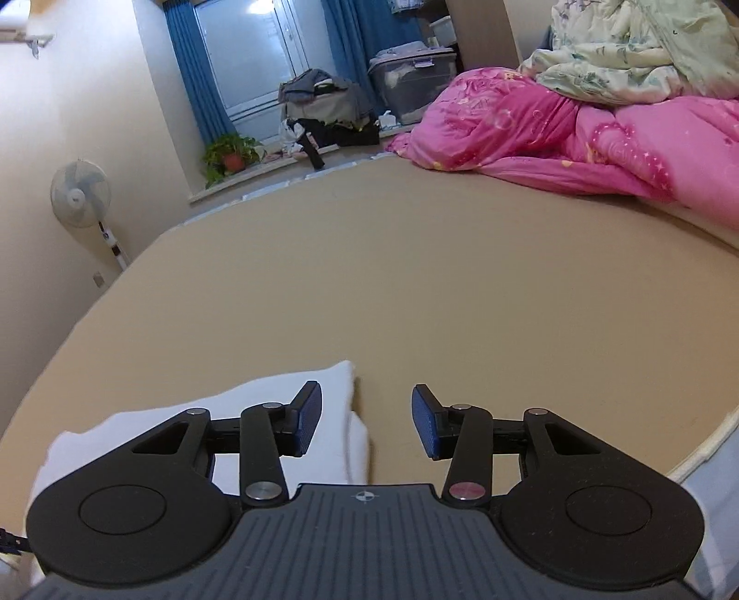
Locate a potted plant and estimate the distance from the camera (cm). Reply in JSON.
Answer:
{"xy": [231, 157], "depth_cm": 217.7}

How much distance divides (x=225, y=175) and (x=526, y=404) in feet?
8.086

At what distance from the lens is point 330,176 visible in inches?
55.80

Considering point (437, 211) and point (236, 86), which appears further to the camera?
point (236, 86)

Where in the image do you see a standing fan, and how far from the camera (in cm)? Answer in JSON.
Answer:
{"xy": [81, 194], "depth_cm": 148.3}

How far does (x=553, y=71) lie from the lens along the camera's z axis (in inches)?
27.64

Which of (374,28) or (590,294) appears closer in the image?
(590,294)

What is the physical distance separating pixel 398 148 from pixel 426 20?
1538 mm

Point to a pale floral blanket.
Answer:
(647, 51)

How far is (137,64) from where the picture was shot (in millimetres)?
1434

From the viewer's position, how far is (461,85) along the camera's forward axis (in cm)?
104.1

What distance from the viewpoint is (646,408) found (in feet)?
0.787

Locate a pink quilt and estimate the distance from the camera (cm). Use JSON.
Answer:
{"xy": [578, 139], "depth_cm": 70.8}

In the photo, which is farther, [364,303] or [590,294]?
[364,303]

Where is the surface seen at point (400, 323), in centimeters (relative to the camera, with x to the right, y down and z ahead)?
(4.1, 1.6, 45.4)

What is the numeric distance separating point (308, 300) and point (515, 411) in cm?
37.6

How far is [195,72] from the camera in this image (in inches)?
77.82

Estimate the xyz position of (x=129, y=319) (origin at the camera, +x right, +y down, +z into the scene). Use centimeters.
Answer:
(-61.5, 2.2, 74.5)

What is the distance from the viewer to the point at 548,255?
501 millimetres

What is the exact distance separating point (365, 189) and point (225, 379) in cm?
83.6

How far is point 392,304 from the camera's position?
0.497 m

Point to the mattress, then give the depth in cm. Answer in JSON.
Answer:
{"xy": [462, 286], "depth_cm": 48.8}
